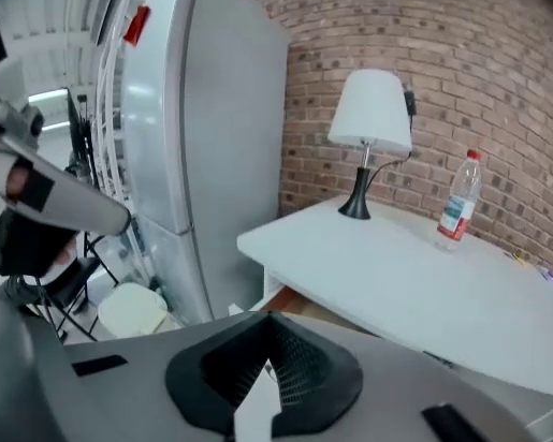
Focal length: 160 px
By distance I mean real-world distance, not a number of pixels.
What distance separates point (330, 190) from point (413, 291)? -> 605 mm.
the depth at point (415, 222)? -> 445 mm.
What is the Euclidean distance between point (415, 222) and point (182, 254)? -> 732 mm.
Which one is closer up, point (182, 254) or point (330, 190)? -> Point (182, 254).
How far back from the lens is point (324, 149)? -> 689 mm.
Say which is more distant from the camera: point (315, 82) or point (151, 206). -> Point (315, 82).
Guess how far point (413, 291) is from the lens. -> 182 mm.
